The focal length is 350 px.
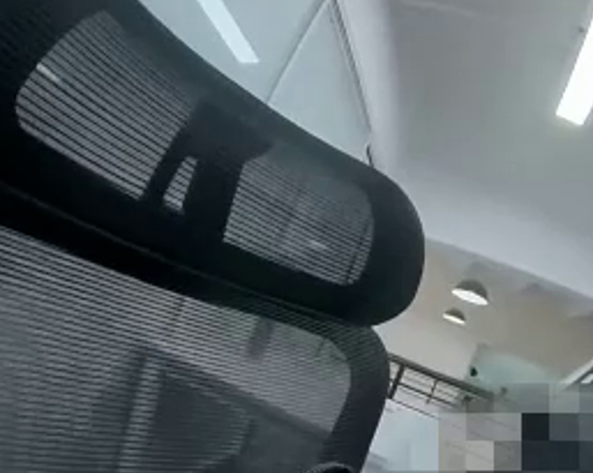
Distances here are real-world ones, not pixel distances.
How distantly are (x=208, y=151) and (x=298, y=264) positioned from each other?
0.365 ft

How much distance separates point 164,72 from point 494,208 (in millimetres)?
3331

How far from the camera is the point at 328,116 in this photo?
1.903 meters

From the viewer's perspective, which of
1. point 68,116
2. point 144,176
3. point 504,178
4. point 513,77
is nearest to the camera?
point 68,116

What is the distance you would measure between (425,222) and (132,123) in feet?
10.726

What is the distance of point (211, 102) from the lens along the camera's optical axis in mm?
279

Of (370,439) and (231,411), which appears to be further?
(370,439)

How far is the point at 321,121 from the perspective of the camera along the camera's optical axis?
73.07 inches

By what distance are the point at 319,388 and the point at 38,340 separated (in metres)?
0.260

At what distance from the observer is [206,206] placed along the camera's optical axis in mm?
262

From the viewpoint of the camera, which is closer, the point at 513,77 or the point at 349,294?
the point at 349,294

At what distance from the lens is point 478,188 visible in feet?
10.076

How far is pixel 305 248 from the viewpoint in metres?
0.296

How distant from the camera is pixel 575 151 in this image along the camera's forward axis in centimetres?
270.1

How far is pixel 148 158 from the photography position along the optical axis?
235 mm

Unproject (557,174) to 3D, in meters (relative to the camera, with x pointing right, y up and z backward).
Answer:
(2.292, 0.717, -2.788)

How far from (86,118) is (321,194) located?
0.186m

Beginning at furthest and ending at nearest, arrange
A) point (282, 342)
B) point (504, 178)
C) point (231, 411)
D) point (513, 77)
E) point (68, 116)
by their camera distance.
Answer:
1. point (504, 178)
2. point (513, 77)
3. point (282, 342)
4. point (231, 411)
5. point (68, 116)

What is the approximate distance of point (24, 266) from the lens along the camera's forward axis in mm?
196

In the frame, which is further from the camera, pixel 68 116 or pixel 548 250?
pixel 548 250

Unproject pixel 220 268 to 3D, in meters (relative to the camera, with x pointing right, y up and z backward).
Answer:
(-0.056, -0.022, -0.258)

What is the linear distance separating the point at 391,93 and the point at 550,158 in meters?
1.597

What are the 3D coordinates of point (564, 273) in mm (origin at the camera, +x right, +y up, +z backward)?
(2398, -176, -2667)
